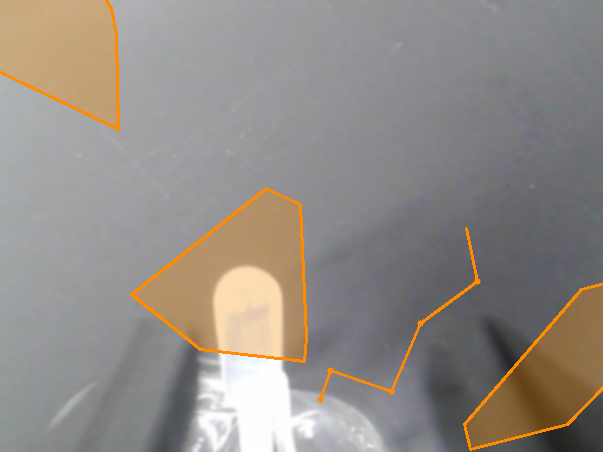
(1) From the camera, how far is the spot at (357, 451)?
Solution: 8.4 inches
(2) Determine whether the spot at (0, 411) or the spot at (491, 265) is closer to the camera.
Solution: the spot at (491, 265)
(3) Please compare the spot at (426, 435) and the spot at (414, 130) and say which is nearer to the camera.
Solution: the spot at (426, 435)
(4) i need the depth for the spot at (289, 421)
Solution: 8.8 inches
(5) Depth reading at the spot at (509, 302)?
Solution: 8.7 inches
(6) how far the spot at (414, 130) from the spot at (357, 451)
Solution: 5.5 inches
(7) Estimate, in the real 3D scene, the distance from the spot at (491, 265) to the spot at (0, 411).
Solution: 9.0 inches
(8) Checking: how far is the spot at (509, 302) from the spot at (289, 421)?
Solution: 3.9 inches
